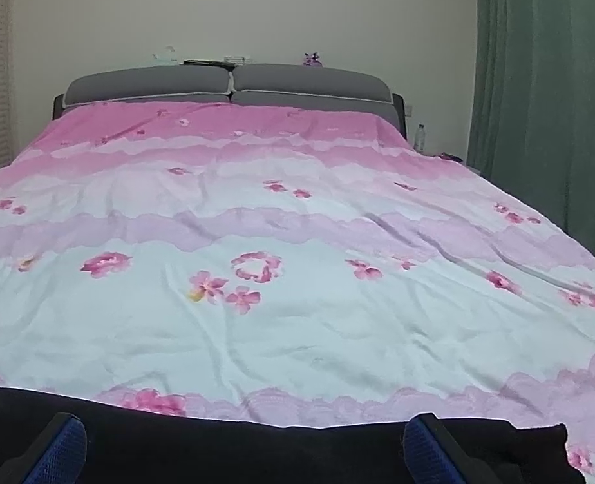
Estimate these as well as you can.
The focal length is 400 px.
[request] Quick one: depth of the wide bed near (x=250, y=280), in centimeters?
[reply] approximately 47 cm
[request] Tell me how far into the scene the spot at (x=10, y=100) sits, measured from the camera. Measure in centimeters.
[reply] approximately 191 cm
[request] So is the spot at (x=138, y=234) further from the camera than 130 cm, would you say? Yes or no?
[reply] no
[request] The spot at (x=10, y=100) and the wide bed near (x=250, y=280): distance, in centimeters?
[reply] approximately 244 cm
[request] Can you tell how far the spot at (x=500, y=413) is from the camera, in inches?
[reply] approximately 14 in
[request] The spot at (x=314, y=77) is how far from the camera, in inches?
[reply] approximately 82 in
